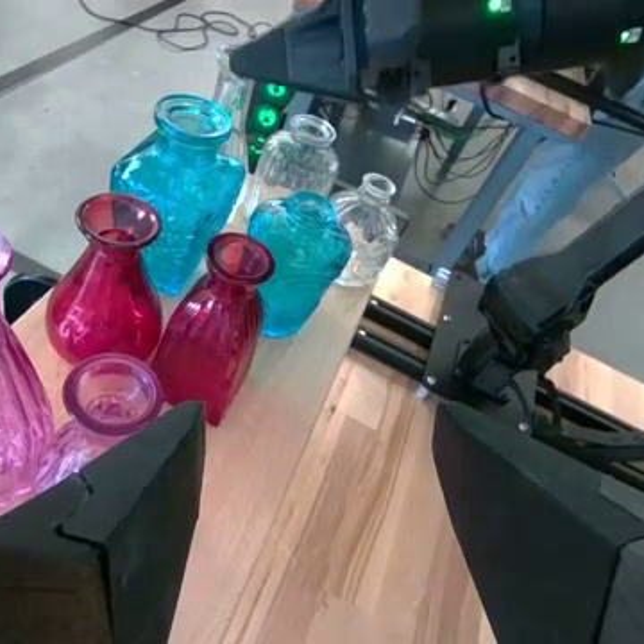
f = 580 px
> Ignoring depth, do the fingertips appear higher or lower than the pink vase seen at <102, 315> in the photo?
lower
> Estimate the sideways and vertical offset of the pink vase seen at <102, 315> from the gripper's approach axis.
left: 10.6 centimetres, then down: 4.8 centimetres
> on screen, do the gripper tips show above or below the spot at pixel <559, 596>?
above
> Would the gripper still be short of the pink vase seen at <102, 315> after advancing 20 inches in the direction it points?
no
